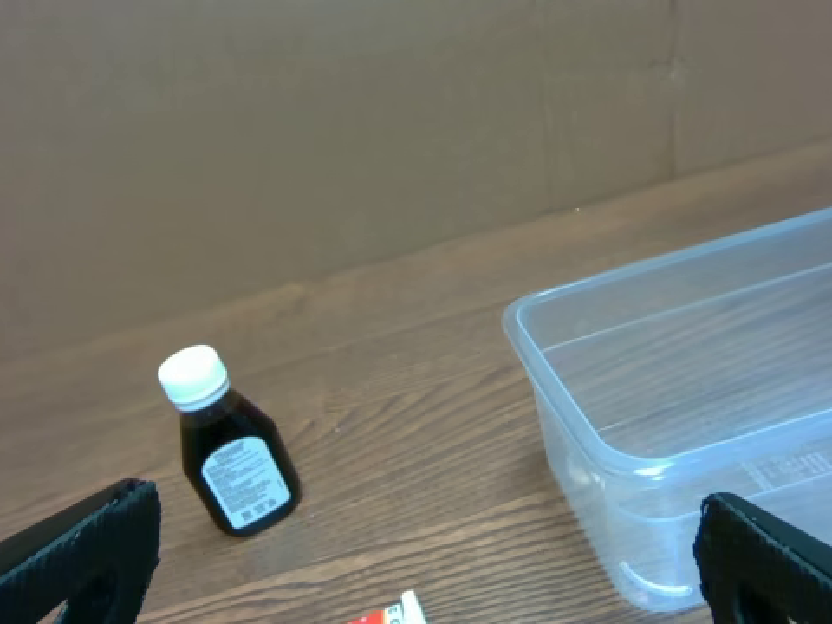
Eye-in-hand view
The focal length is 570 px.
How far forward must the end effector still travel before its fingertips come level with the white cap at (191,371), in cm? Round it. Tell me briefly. Roughly 16 centimetres.
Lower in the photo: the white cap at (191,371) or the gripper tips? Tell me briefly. In the photo, the gripper tips appear lower than the white cap at (191,371).
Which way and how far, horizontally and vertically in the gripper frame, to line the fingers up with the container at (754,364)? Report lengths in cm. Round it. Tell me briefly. Move 20 centimetres to the right and 11 centimetres down.
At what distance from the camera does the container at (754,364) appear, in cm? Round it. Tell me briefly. The camera is 35 centimetres from the container at (754,364).
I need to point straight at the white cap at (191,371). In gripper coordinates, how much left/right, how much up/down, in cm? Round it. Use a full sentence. It's 12 centimetres to the left and 7 centimetres down in the gripper's frame.
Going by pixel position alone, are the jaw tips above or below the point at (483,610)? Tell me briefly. The jaw tips appear above the point at (483,610) in the 2D image.
